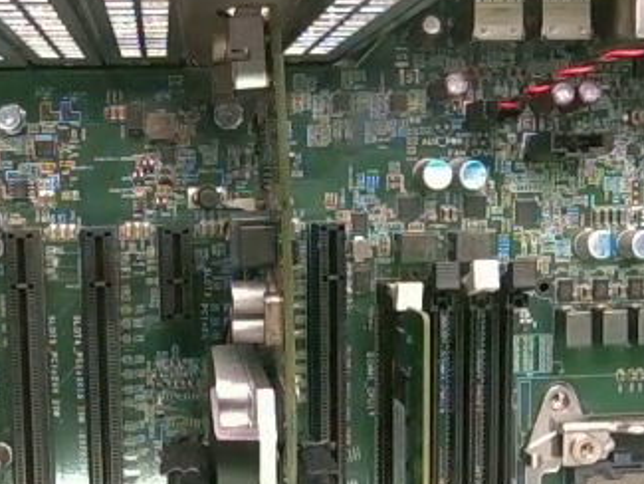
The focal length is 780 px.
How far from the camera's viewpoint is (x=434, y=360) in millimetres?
224

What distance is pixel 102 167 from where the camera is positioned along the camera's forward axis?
0.672ft

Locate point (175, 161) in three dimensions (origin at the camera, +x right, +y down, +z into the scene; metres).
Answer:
(-0.040, -0.022, 0.209)

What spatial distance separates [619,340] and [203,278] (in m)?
0.116

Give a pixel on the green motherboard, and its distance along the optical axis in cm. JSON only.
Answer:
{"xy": [102, 147], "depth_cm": 20.4}

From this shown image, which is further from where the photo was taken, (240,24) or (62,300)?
(62,300)

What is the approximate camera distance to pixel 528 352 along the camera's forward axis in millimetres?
232

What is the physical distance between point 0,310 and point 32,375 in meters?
0.020

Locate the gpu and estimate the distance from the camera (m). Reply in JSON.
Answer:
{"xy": [250, 445], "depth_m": 0.135}

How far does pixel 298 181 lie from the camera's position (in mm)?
216

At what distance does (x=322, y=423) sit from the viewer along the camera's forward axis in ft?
0.719

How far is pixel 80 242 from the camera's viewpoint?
0.666 feet

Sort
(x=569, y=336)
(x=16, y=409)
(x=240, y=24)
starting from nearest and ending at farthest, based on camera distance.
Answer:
(x=240, y=24), (x=16, y=409), (x=569, y=336)

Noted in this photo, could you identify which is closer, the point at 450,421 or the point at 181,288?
the point at 181,288

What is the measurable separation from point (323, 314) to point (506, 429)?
0.205 feet

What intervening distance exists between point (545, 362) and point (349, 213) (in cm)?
7.1

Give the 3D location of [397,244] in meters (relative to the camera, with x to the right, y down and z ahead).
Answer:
(0.020, 0.001, 0.222)

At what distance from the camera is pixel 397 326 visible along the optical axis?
0.209 metres

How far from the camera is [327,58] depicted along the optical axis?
0.682 feet
